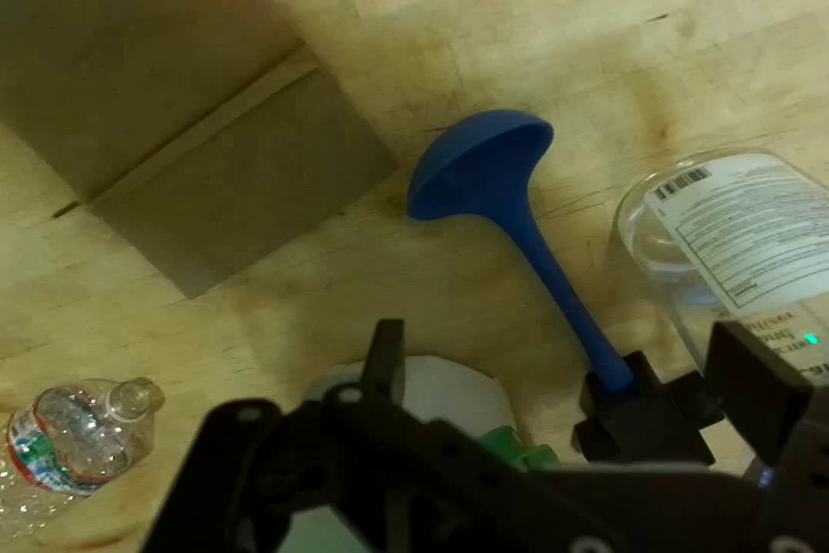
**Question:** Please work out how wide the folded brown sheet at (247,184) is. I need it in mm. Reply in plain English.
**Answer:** The real width of the folded brown sheet at (247,184) is roughly 75 mm.

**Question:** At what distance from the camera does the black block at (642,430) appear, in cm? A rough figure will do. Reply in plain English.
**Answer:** The distance from the camera to the black block at (642,430) is 37 cm.

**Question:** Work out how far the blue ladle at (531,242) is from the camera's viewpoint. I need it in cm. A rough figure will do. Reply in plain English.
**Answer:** The camera is separated from the blue ladle at (531,242) by 34 cm.

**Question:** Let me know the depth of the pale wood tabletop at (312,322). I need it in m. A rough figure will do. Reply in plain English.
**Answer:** The estimated depth of the pale wood tabletop at (312,322) from the camera is 0.38 m.

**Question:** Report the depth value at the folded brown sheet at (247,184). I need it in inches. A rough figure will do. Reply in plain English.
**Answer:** The estimated depth of the folded brown sheet at (247,184) from the camera is 13 in.

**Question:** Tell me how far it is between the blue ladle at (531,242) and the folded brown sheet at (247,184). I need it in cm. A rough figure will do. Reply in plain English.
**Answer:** The folded brown sheet at (247,184) lies at a distance from the blue ladle at (531,242) of about 17 cm.

